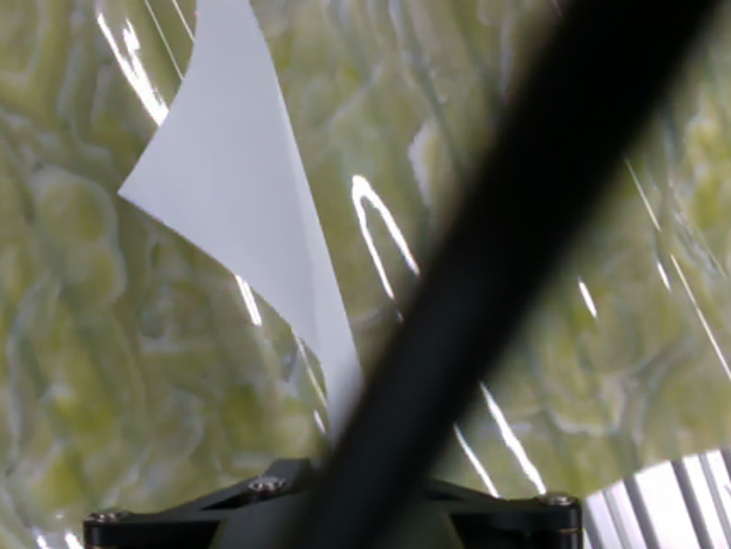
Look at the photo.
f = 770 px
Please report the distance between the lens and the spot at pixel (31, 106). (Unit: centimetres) 49.3 centimetres
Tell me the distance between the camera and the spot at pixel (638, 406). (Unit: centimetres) 58.0 centimetres
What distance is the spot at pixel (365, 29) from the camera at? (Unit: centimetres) 53.0 centimetres
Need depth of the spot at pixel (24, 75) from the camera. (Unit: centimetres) 49.1 centimetres
